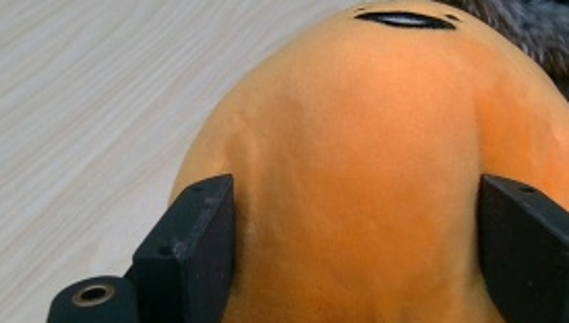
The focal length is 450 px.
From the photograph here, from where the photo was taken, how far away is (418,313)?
0.084 m

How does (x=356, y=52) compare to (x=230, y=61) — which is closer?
(x=356, y=52)

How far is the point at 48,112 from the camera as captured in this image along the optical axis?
24.5 cm

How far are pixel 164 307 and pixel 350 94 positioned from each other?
5.3 centimetres

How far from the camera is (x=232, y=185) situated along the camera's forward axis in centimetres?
9.3

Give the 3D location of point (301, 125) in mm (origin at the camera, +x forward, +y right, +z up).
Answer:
(92, 4, 7)

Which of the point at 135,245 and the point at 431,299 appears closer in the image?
the point at 431,299

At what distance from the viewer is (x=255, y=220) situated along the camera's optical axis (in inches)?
3.66

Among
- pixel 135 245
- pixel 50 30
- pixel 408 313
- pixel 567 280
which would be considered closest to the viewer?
pixel 567 280

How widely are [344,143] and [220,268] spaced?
0.110 feet

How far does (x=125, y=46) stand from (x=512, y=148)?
0.811ft

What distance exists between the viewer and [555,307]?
6.6 cm

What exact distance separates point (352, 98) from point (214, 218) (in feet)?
0.119

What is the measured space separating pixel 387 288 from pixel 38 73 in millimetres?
254

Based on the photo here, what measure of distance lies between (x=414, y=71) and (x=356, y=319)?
0.170 ft

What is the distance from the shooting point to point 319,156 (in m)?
0.089

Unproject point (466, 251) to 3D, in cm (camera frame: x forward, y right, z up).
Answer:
(8.7, 3.7, -1.8)

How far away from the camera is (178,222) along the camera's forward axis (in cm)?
7.5

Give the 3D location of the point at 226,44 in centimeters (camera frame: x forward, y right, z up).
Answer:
(27.9, -3.5, 7.1)

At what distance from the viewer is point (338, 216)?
8.7cm

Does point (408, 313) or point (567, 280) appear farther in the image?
point (408, 313)

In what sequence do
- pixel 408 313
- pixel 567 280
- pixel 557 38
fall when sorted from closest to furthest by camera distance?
pixel 567 280
pixel 408 313
pixel 557 38

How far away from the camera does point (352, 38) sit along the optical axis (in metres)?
0.098
